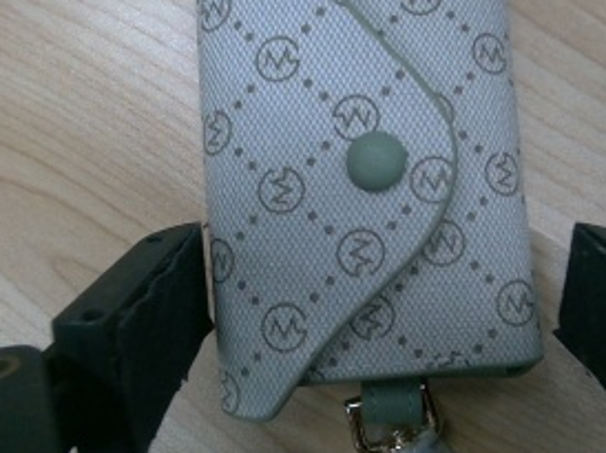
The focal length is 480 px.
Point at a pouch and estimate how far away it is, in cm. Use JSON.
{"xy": [363, 162], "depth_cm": 8.4}
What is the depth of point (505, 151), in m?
0.09
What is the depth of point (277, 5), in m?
0.09
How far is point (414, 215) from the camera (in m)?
0.09
